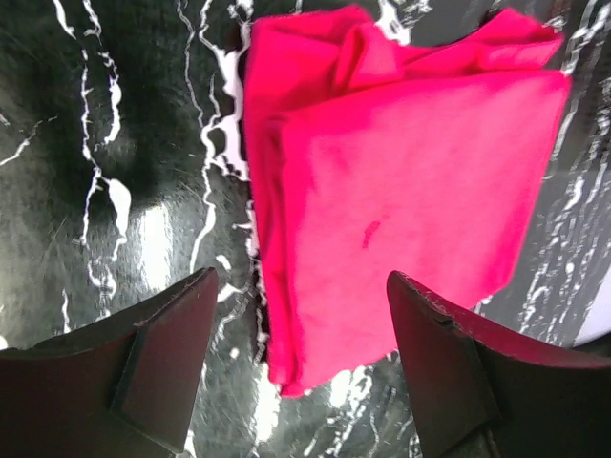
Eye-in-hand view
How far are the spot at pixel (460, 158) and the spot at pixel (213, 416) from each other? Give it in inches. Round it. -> 10 inches
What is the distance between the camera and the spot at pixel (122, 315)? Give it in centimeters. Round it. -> 9 centimeters
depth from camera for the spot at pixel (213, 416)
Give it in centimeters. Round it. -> 25 centimeters
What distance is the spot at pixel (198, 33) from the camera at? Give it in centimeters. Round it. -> 16 centimeters
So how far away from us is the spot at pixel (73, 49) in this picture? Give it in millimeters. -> 140 millimeters
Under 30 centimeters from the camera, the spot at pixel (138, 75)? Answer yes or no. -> Yes
